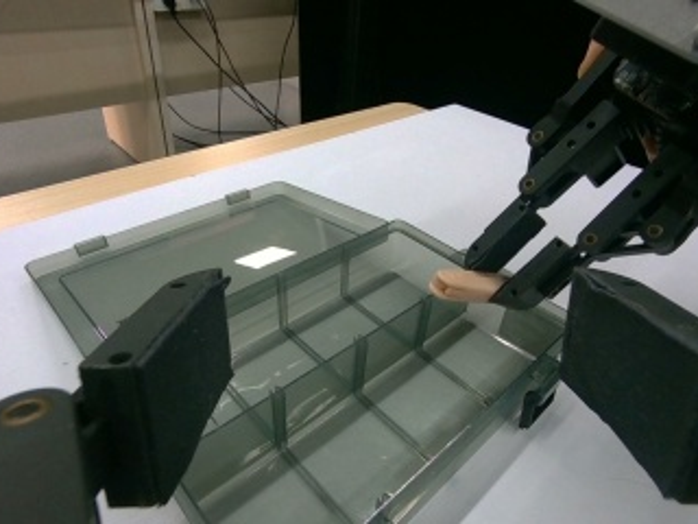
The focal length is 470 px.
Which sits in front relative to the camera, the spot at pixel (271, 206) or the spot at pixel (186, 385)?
spot at pixel (186, 385)
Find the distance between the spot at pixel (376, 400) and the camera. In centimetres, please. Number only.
24.4
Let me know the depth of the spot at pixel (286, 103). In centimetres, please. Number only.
210.7
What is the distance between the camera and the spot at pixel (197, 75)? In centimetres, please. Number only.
158.2
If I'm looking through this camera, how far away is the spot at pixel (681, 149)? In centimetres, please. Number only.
16.5
